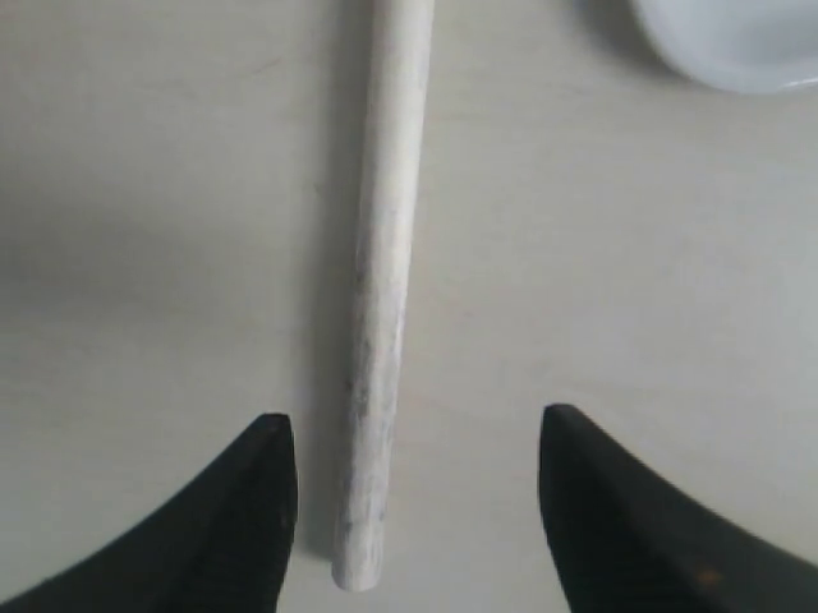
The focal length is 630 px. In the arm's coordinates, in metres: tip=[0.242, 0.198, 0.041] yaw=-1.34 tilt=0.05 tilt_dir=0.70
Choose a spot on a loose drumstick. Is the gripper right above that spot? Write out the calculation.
Loose drumstick: at (377, 294)
Where the gripper would land: (415, 341)
Error right in the picture ≈ -0.010 m
Error up in the picture ≈ 0.013 m
Picture right, in the arm's axes = (cos(yaw), sin(yaw)) = (cos(-1.34), sin(-1.34)) = (0.229, -0.973)
Picture up, in the arm's axes = (-sin(yaw), cos(yaw)) = (0.973, 0.229)
Move = error right * picture right + error up * picture up = -0.010 * (0.229, -0.973) + 0.013 * (0.973, 0.229) = (0.010, 0.013) m
Goal = tip + move = (0.242, 0.198) + (0.010, 0.013) = (0.252, 0.211) m
Distance to move = sqrt(0.010^2 + 0.013^2) = 0.016 m
Lined up (within 0.02 m)? 0.016 < 0.02, so yes
